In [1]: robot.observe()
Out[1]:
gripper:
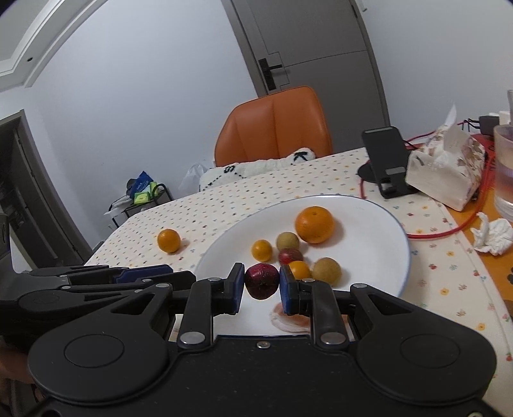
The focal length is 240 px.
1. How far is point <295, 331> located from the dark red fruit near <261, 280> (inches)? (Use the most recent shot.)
2.9 inches
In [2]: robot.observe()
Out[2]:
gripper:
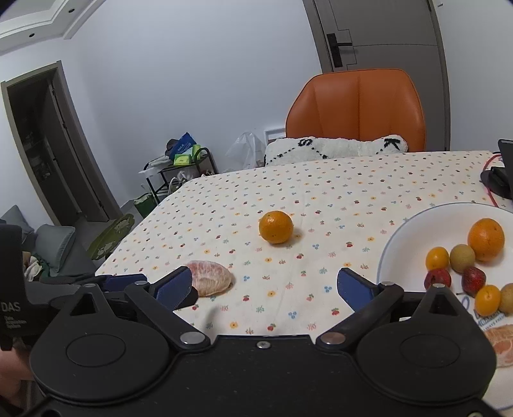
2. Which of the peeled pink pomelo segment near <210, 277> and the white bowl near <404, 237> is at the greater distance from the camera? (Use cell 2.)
the peeled pink pomelo segment
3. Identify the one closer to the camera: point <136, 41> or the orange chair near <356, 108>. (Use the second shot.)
the orange chair near <356, 108>
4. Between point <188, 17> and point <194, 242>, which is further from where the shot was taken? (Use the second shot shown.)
point <188, 17>
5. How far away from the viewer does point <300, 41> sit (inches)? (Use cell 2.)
49.8 inches
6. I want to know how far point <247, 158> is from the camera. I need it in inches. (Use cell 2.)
62.4 inches
